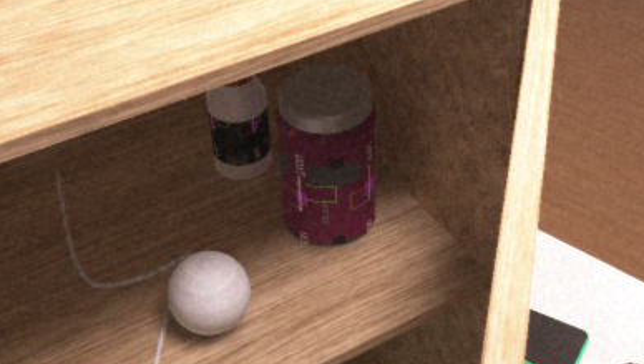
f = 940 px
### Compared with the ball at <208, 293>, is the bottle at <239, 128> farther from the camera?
yes

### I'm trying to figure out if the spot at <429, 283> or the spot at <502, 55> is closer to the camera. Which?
The spot at <502, 55>, I think.

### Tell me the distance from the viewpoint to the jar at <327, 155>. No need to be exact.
I'd estimate 656 millimeters.

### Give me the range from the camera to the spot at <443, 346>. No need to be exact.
813 millimeters or so.

